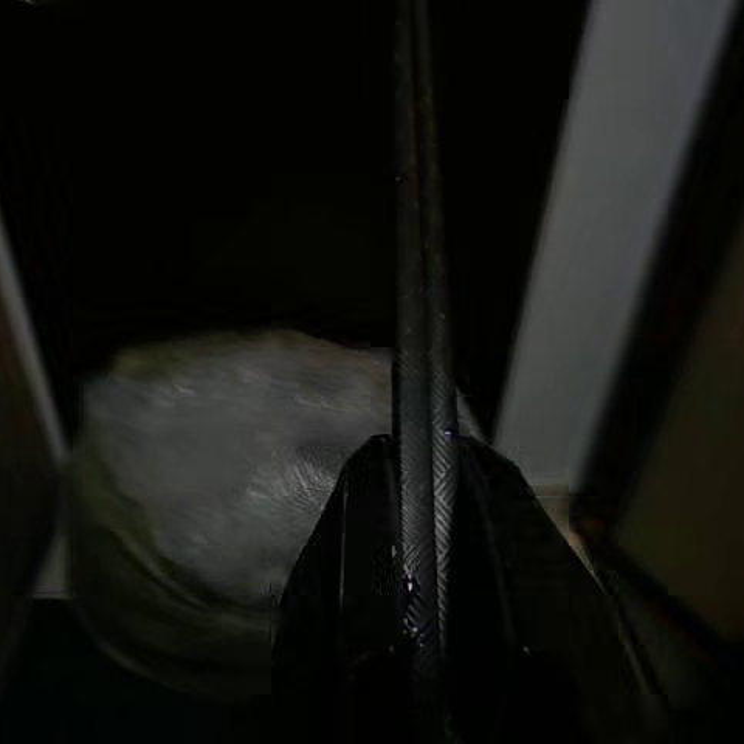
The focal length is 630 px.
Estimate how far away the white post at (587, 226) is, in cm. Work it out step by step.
Actual span ≈ 17.0 cm
Endpoints: (544, 212), (658, 249)
Span in pixels = √((658 - 544)² + (249 - 212)²) = 120 px
Distance from the camera = focal length × actual span / span in pixels = 630 × 17.0 / 120 = 89.2 cm
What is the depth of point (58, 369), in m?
0.918
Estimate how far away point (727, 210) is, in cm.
83.2
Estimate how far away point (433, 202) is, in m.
0.113
